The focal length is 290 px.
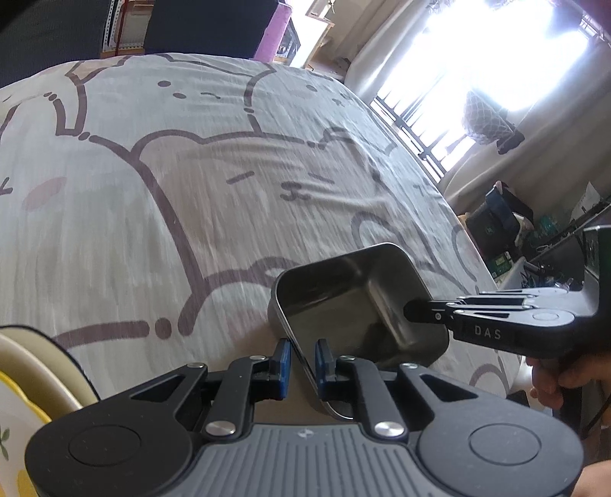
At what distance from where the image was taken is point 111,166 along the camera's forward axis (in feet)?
0.69

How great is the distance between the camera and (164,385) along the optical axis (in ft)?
0.26

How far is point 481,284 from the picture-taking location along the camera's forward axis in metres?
0.40

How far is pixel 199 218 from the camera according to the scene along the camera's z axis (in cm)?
23.0

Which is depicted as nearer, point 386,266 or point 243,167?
point 386,266

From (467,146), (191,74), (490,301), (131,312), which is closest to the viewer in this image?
(131,312)

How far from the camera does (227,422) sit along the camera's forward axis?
61 mm

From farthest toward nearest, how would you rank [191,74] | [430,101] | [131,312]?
[430,101] → [191,74] → [131,312]

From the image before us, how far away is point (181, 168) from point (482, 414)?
11.33 inches

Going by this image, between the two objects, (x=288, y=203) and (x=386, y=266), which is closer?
(x=386, y=266)

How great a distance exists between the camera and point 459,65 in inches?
66.16

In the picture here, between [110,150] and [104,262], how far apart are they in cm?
13.0

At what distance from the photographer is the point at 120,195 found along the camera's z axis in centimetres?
20.3

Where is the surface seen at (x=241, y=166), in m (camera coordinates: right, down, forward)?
(-0.066, -0.119, 0.280)

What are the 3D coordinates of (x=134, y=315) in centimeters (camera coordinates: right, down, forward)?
(-11.8, 2.5, 17.2)

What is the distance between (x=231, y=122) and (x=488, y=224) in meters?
1.76

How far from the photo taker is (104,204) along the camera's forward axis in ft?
0.63

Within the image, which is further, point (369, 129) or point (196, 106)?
point (369, 129)

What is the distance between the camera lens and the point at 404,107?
232.5 cm

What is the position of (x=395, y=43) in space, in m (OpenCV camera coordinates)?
(0.821, -2.140, 1.823)

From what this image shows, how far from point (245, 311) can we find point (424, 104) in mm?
2832

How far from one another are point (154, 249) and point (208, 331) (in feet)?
0.25

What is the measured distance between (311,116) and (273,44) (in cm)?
164.5
